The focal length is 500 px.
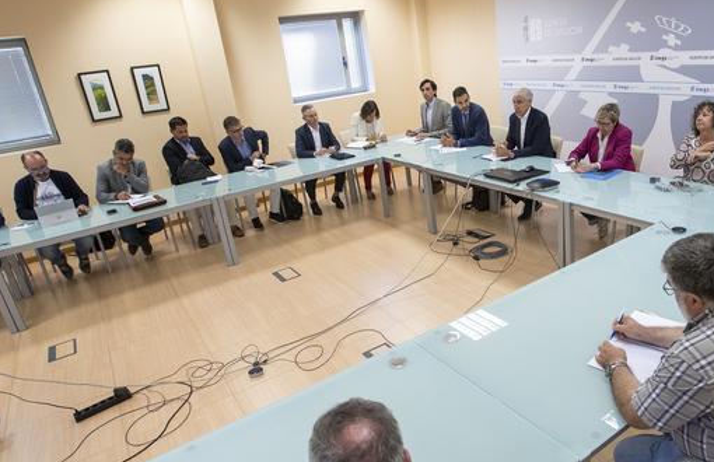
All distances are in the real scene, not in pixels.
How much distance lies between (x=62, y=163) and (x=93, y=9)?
66.6 inches

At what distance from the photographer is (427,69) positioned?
782 centimetres

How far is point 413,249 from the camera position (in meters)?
4.70

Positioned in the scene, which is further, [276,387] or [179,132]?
[179,132]

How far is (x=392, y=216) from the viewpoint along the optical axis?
5.73 m

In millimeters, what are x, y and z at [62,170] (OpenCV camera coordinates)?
(-3220, -670, 5997)

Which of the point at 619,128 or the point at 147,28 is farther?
the point at 147,28

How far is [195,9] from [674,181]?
537cm

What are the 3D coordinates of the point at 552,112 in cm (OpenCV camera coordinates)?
(237, -143, 584)

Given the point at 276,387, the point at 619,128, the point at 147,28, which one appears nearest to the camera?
the point at 276,387

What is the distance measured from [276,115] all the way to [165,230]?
6.81 ft

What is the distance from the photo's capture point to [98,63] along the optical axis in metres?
5.94

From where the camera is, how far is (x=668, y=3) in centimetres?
434

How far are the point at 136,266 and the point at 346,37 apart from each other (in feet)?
14.3

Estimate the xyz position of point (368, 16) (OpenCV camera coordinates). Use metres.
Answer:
(0.20, -3.08, 7.26)

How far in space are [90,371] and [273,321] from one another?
1220 mm

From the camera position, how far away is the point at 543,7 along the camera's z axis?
558 centimetres

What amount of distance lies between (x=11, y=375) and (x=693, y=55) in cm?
601

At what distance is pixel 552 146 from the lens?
14.9ft

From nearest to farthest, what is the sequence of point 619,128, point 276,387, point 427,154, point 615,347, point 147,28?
point 615,347, point 276,387, point 619,128, point 427,154, point 147,28

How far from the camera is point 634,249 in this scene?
233 cm

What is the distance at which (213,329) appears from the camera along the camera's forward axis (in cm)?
386
